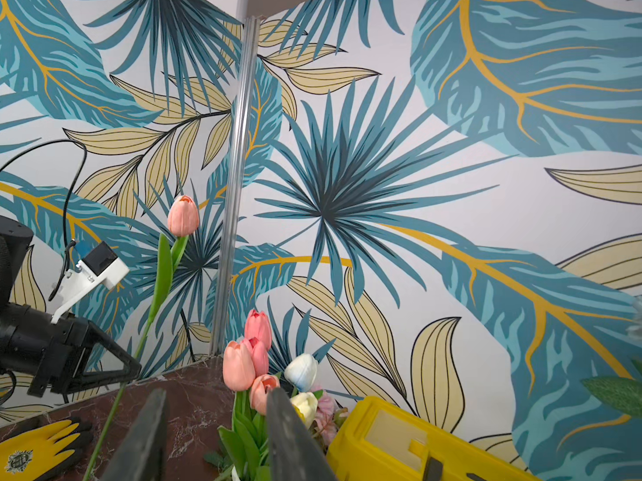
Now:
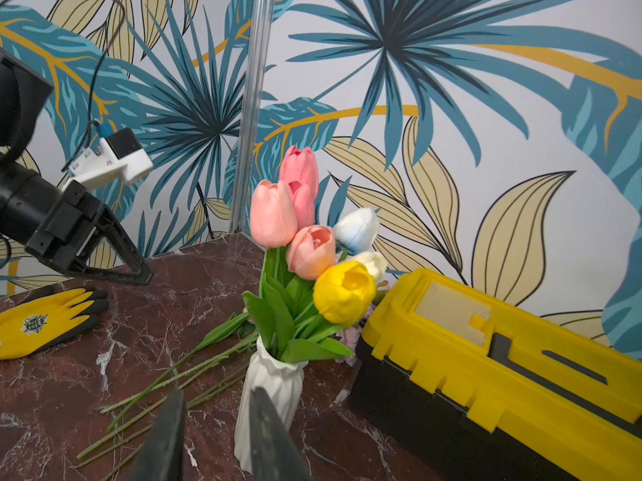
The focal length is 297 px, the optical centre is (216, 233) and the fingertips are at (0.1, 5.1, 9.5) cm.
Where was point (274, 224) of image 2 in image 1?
[238, 374]
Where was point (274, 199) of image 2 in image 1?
[238, 356]
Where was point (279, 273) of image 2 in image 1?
[245, 410]
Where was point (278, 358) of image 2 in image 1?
out of view
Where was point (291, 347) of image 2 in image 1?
[258, 475]
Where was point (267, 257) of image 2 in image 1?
[237, 396]
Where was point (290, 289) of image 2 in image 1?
[255, 422]
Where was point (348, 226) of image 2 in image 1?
[295, 369]
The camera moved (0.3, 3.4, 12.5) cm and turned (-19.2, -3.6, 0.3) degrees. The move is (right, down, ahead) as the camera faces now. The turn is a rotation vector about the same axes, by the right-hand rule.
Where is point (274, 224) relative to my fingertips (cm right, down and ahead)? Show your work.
Match in image 1: (238, 374)
Lens distortion: small, but non-square pixels can throw off triangulation
Depth by eye ≈ 20.4 cm
Right of the camera = (x - centre x) · depth / focal length = (274 - 216) · 20.4 / 297 = 4.0 cm
Down from the camera = (y - centre y) · depth / focal length = (224 - 233) · 20.4 / 297 = -0.6 cm
From the fingertips = (right, down, depth) - fingertips = (4.0, -0.6, 20.4) - (0.1, 5.1, 9.5) = (3.9, -5.7, 10.9) cm
Between the fingers? no
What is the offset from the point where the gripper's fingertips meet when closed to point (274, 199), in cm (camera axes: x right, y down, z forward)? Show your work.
Match in image 1: (238, 356)
Lens distortion: small, but non-square pixels can throw off triangulation
Depth by eye ≈ 20.3 cm
Right of the camera = (x - centre x) · depth / focal length = (274 - 216) · 20.3 / 297 = 4.0 cm
Down from the camera = (y - centre y) · depth / focal length = (199 - 233) · 20.3 / 297 = -2.3 cm
From the fingertips = (right, down, depth) - fingertips = (4.0, -2.3, 20.3) - (0.1, 5.1, 9.5) = (3.9, -7.4, 10.8) cm
Between the fingers? no
